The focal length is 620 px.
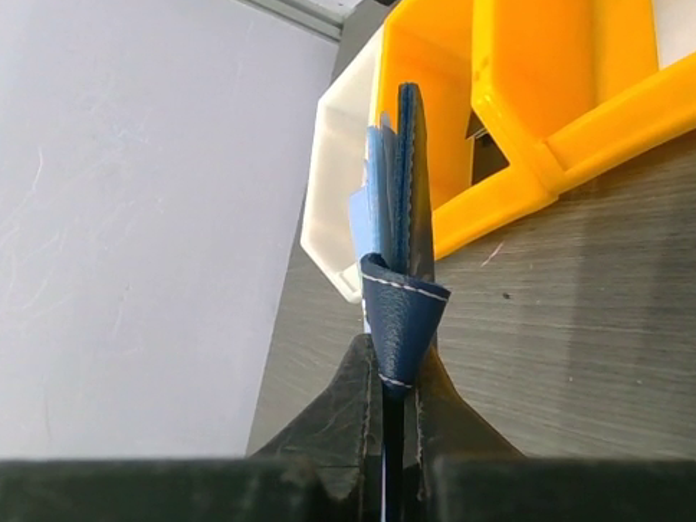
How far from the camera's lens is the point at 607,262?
31.2 centimetres

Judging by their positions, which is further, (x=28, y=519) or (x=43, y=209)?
(x=43, y=209)

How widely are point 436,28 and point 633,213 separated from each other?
0.210 metres

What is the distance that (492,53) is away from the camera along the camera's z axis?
312 mm

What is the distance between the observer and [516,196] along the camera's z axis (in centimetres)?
33.7

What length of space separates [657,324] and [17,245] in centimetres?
69.7

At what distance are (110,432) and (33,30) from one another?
47.4cm

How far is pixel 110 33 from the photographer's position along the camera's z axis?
0.781 m

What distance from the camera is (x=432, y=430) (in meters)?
0.088

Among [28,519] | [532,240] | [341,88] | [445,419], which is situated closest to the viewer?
[28,519]

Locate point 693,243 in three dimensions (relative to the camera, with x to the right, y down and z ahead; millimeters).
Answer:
(158, -8, 268)

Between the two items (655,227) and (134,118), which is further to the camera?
(134,118)

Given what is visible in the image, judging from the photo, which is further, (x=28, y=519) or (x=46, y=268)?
(x=46, y=268)

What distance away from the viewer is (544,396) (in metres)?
0.330

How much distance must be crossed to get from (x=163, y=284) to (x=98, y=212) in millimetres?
113

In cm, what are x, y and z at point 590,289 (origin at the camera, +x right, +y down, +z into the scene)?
(12.9, 1.5, 31.8)

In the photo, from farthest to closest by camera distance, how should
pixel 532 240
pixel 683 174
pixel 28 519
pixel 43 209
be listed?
pixel 43 209 > pixel 532 240 > pixel 683 174 > pixel 28 519

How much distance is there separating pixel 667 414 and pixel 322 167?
0.353 meters

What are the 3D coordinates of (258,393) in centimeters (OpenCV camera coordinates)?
(-11.7, 17.8, 84.3)

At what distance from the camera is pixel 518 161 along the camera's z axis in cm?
32.2

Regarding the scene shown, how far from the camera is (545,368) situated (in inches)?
13.13

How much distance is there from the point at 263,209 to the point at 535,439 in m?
0.591

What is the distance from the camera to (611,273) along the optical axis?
30.7 centimetres
